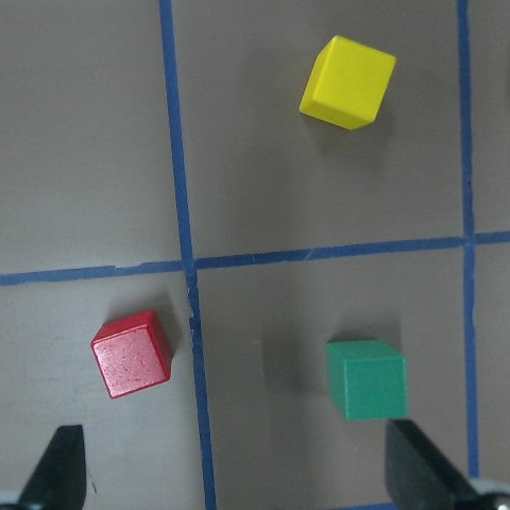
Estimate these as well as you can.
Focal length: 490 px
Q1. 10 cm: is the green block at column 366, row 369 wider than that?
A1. No

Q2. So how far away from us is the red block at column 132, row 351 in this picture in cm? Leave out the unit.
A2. 37.6

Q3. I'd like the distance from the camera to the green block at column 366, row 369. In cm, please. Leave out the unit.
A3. 38.2

